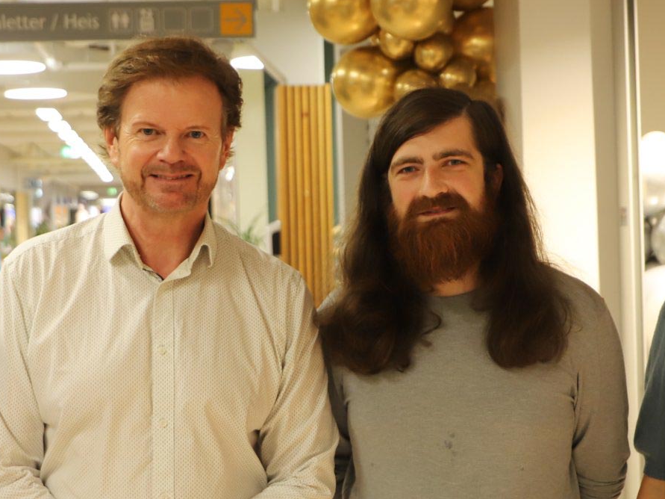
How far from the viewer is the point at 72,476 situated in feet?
5.51

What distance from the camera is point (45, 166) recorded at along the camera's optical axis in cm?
2792

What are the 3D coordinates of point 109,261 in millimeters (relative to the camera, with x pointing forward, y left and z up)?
(1744, 397, -22)

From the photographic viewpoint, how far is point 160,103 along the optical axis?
1709mm

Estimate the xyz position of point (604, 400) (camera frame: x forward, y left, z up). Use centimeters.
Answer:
(178, -48, -27)

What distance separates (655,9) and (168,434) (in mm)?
7661

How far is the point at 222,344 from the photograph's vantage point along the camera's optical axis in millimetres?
1744

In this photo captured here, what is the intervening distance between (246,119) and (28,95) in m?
2.47

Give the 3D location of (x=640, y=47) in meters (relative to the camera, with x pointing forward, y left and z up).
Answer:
(8.29, -2.54, 1.67)

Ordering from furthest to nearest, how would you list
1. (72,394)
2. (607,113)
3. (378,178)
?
1. (607,113)
2. (378,178)
3. (72,394)

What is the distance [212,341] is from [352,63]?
2.30m

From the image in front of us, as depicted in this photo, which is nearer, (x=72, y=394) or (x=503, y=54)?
(x=72, y=394)

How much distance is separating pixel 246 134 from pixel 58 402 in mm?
9368

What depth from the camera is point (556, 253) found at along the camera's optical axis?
3272mm

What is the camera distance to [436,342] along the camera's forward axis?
1.76 metres

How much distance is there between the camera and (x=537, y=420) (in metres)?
1.71

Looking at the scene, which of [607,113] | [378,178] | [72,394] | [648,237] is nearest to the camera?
[72,394]

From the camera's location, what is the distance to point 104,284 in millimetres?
1740

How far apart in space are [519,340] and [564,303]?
0.13 metres

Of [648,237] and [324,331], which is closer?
[324,331]

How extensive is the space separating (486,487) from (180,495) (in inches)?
20.4

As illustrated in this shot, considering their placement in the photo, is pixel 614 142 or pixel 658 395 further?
pixel 614 142

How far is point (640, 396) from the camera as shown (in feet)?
10.7
